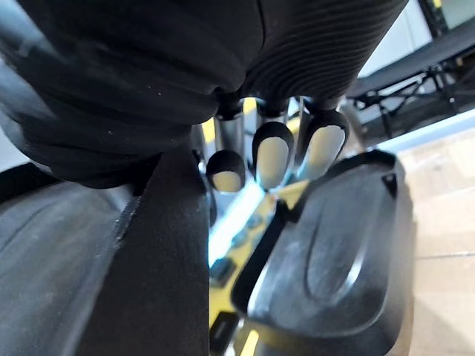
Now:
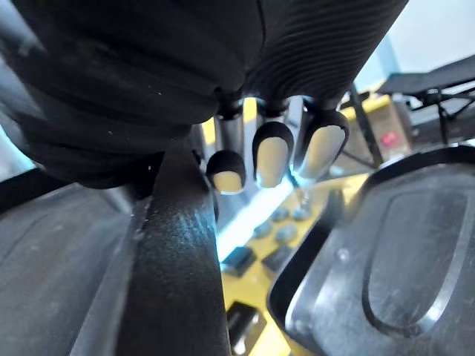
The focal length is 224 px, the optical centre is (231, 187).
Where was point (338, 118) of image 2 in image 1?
on the gripper
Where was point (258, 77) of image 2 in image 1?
on the gripper
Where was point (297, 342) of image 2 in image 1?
[257, 323]
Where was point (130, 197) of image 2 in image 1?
on the gripper
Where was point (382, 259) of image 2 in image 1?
[318, 248]
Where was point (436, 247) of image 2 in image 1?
[353, 233]
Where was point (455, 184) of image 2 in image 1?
[370, 181]
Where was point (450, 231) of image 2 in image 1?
[363, 220]
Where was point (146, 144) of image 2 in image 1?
on the gripper
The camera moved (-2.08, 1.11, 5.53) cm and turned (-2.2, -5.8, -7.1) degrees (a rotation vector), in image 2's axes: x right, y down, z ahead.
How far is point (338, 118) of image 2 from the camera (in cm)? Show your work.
Match in image 1: it moves with the camera, so can't triangulate
Estimated depth ≈ 8.9 cm
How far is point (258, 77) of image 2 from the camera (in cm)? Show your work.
Match in image 1: it moves with the camera, so can't triangulate
Estimated depth ≈ 7.7 cm
